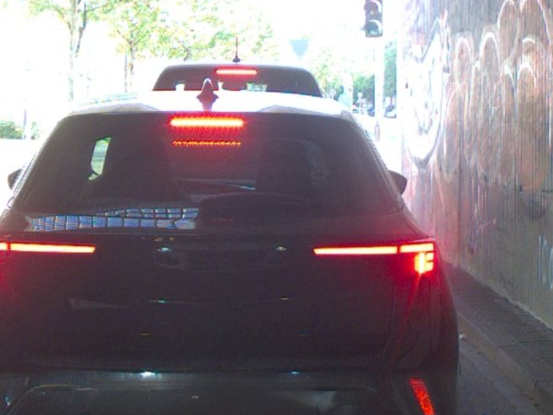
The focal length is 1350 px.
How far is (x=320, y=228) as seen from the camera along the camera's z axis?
4321 millimetres

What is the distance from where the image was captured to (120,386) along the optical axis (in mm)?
4414

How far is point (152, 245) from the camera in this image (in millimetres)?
4234

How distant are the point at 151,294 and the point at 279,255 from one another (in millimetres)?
431

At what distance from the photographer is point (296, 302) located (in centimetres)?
437

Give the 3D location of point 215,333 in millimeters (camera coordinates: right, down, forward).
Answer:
(-192, 375, 4307)

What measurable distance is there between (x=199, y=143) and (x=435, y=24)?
9.08 metres

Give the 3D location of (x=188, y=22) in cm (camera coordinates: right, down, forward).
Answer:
(-446, -893, 6817)

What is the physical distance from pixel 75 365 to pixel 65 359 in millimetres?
40

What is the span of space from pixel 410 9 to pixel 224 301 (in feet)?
37.1

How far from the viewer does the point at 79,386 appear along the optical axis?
4.47 m

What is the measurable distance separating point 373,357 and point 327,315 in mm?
214

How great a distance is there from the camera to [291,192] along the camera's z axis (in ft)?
14.8

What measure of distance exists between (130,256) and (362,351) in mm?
787

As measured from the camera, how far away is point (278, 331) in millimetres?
4318

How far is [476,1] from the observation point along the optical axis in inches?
451

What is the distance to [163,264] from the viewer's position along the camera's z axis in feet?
14.1

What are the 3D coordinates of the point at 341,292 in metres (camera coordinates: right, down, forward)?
(0.21, 0.27, 4.48)
